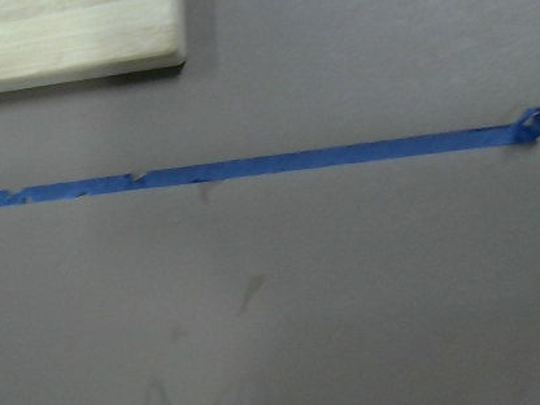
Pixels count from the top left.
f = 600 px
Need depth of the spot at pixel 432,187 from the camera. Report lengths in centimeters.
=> 31.2 cm
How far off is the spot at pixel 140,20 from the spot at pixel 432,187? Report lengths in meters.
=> 0.183 m
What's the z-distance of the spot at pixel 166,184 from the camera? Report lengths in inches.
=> 13.3 in
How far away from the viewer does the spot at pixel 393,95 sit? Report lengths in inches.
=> 12.6 in
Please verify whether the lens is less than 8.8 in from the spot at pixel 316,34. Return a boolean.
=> False
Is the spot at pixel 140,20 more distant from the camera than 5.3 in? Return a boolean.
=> True
